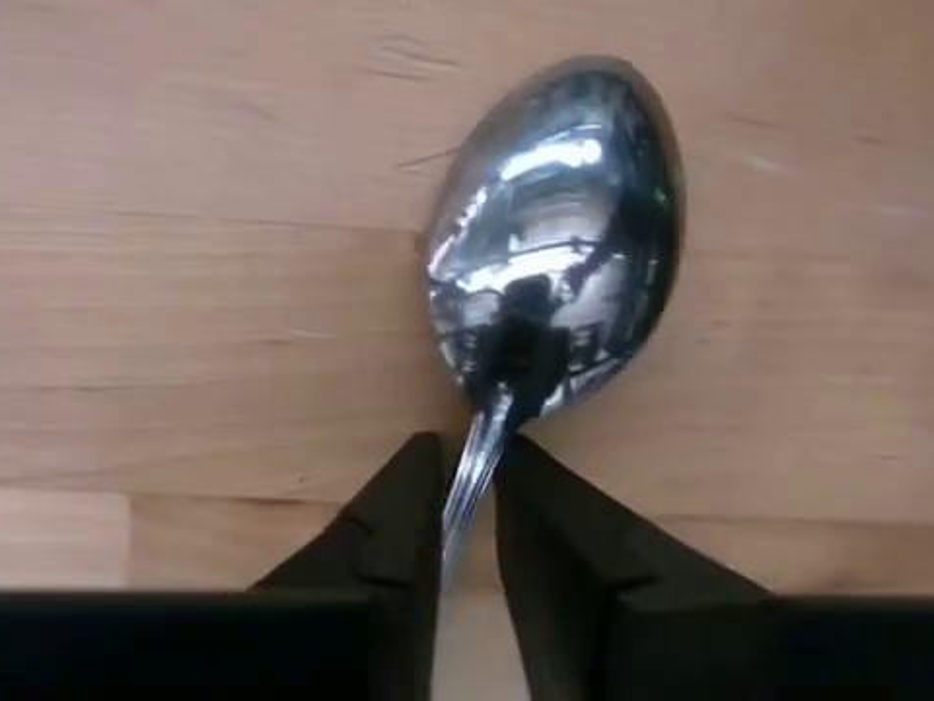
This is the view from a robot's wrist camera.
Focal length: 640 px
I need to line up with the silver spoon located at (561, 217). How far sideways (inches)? 0.4 to the right
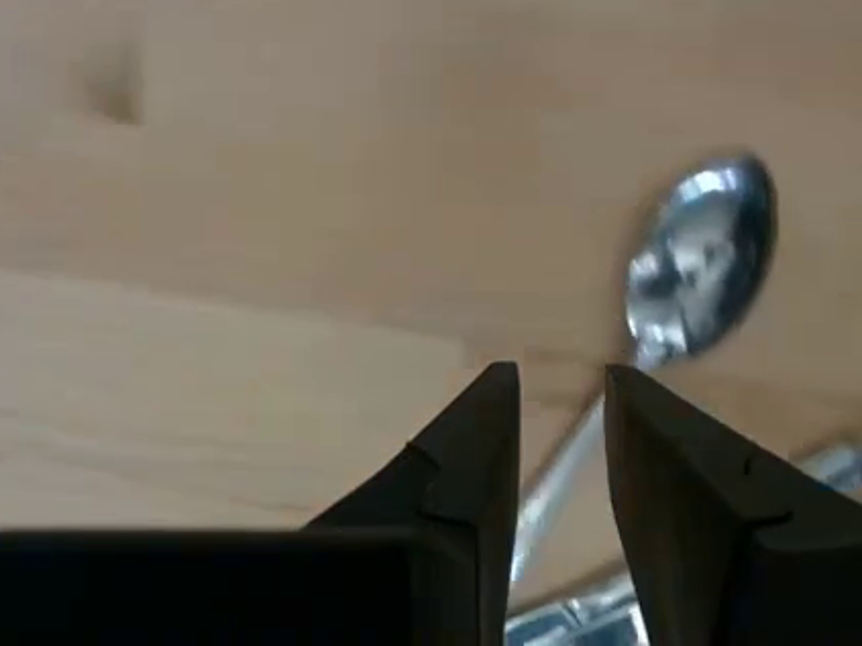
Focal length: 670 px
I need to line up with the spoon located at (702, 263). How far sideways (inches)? 1.7 to the right
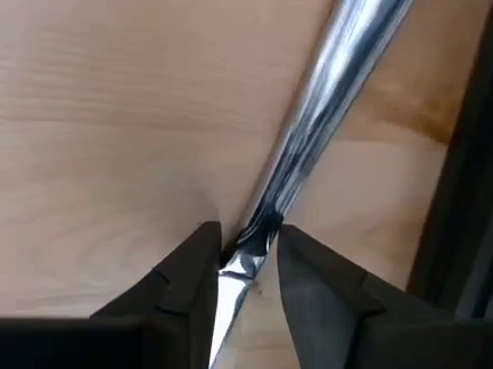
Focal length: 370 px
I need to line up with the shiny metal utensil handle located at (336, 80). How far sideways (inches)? 0.8 to the right
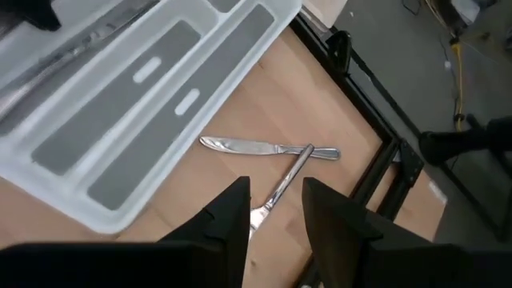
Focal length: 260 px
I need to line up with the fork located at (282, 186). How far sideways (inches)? 0.9 to the right
